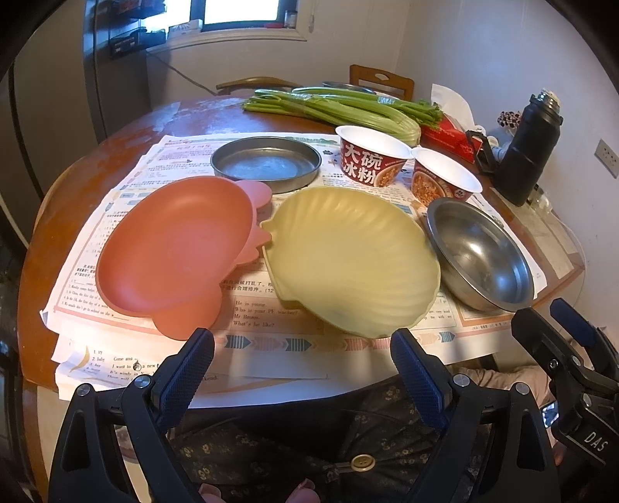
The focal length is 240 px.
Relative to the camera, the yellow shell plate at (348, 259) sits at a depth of 0.199 m.
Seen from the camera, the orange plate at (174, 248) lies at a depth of 0.182 m.
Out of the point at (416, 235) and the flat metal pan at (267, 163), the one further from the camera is the flat metal pan at (267, 163).
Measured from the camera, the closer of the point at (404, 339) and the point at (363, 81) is the point at (404, 339).
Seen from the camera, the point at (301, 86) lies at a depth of 1.005 m.
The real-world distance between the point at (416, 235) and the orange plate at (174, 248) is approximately 0.212 m.
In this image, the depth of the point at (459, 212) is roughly 0.226 m.
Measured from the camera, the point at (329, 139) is 0.373 m away.
